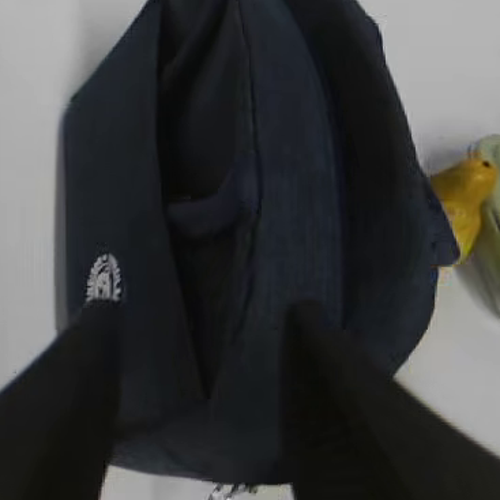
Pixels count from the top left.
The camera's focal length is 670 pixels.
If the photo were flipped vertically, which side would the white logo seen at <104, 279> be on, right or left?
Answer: Left.
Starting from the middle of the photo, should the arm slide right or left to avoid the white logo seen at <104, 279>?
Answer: Right.
